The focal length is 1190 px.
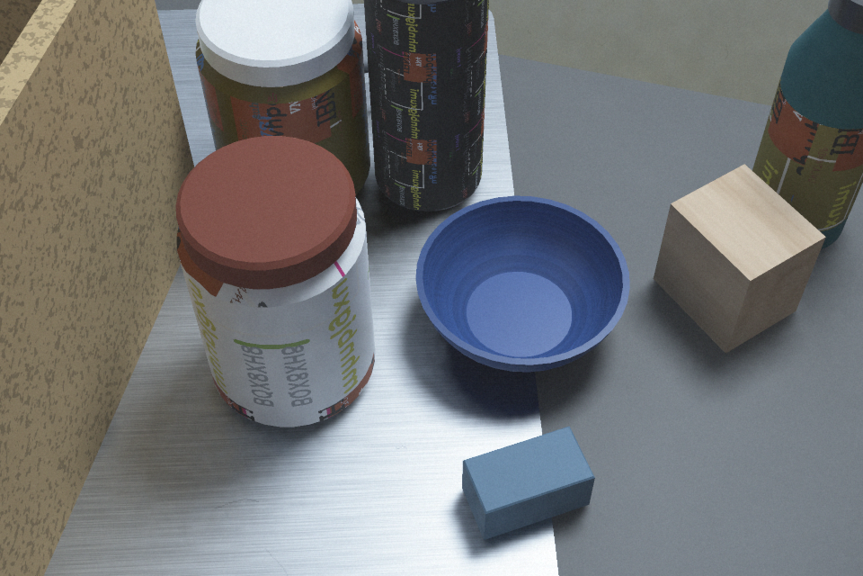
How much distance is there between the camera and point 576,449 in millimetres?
469

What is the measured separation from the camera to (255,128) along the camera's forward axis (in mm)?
518

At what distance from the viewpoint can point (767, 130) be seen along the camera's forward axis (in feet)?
1.746

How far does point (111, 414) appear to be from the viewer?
504mm

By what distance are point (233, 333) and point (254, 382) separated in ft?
0.106

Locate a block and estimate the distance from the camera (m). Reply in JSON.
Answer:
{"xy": [527, 482], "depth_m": 0.460}

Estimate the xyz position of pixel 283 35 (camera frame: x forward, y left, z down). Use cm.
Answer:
(50.2, 6.3, -10.7)

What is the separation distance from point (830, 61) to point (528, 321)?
16.7 cm

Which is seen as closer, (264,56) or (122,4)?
(122,4)

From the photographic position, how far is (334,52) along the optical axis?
504 mm

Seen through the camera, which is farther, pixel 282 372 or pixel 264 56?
pixel 264 56

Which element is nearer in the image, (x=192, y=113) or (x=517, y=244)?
(x=517, y=244)

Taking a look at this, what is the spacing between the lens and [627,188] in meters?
0.586

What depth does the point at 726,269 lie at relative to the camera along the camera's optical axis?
1.625ft

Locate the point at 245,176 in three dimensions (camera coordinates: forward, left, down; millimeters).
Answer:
(442, 69, -41)

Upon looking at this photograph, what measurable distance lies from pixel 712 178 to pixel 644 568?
21.4 cm

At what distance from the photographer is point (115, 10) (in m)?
0.443

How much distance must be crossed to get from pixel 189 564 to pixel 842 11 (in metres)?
0.337
